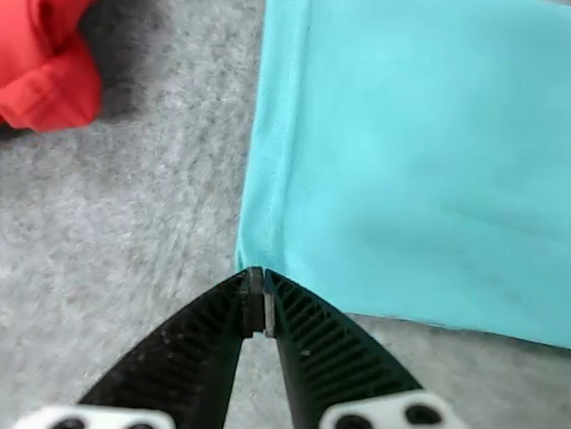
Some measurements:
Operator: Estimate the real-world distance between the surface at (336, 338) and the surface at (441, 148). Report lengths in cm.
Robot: Somewhere around 12.2 cm.
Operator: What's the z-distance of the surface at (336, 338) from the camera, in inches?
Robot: It's about 3.9 in away.
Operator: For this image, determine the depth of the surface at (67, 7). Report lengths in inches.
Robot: Maybe 5.8 in.
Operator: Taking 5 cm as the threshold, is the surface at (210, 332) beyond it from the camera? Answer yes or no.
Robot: yes
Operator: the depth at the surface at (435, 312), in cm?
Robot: The depth is 19.4 cm.
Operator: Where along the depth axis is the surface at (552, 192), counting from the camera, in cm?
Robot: Around 19.1 cm.
